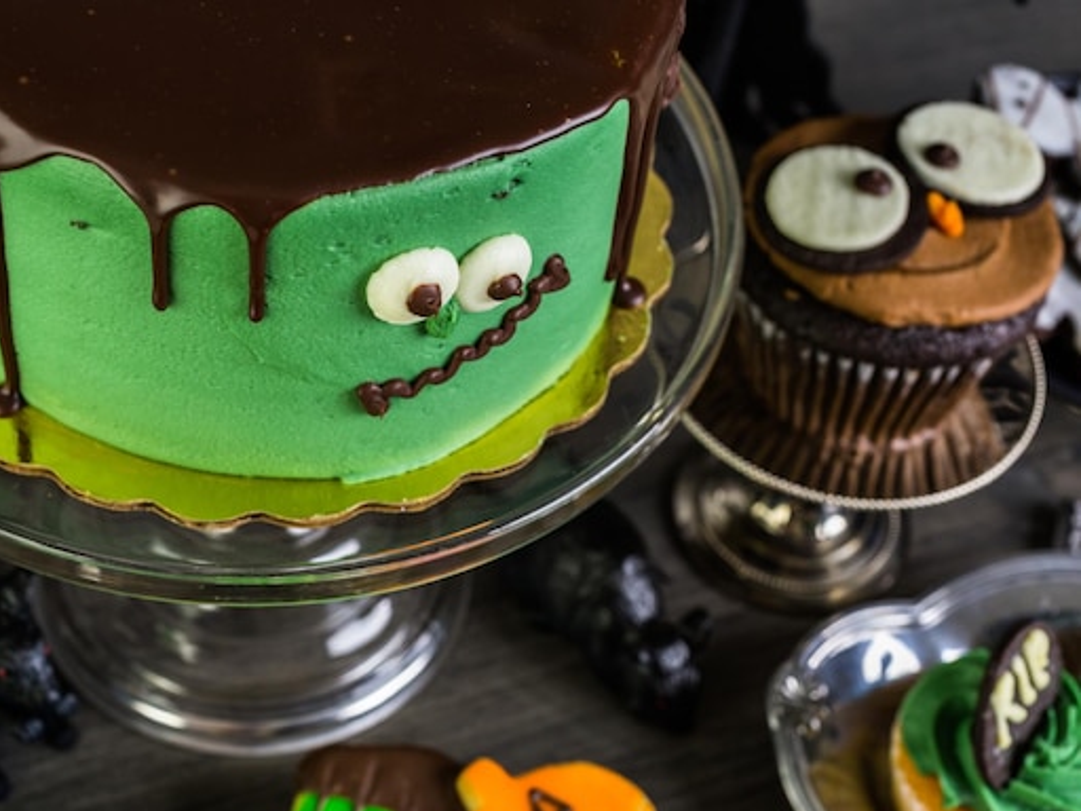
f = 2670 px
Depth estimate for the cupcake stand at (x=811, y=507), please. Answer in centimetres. 72.7 cm
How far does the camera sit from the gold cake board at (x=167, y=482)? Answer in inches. 23.3 in
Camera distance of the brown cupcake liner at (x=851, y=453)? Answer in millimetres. 708 mm
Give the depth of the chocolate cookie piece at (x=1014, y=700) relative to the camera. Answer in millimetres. 636 mm
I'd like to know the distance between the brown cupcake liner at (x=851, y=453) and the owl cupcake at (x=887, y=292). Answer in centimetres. 5.8 cm
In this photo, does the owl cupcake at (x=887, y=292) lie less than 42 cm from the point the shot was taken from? nope
